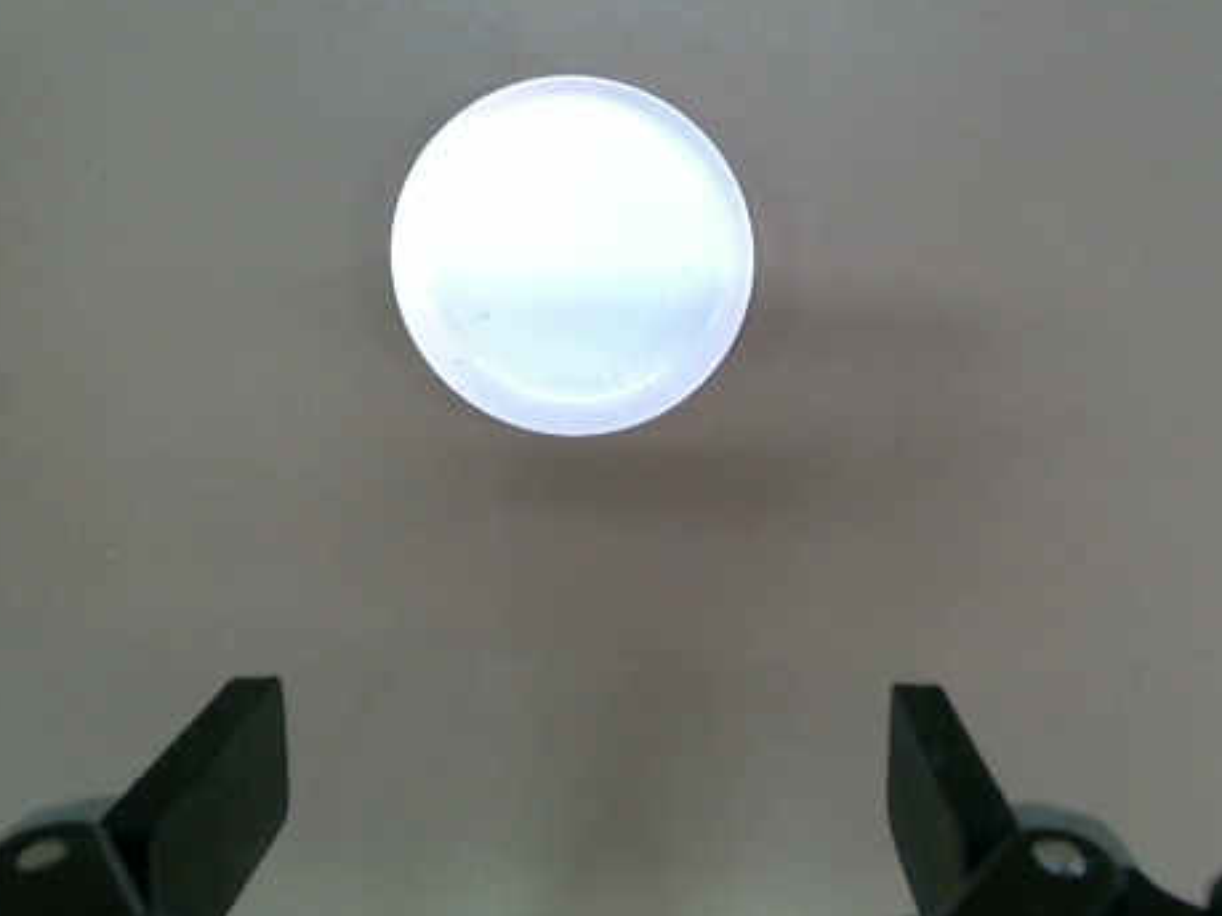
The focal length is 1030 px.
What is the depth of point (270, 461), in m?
0.565
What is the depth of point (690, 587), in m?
0.583
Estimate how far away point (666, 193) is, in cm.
53.5
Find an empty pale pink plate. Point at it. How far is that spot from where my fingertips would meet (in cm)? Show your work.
Where the fingertips would meet: at (598, 709), depth ~ 16.4 cm
Empty pale pink plate: at (576, 256), depth ~ 54.2 cm
Ahead = object depth - fingertip depth = 54.2 - 16.4 = 37.8 cm
Right of the fingertips ~ -3.7 cm
Down from the fingertips ~ -10.0 cm
Total distance = sqrt(ahead**2 + right**2 + down**2) = sqrt(37.8**2 + (-3.7)**2 + (-10.0)**2) = 39.3 cm
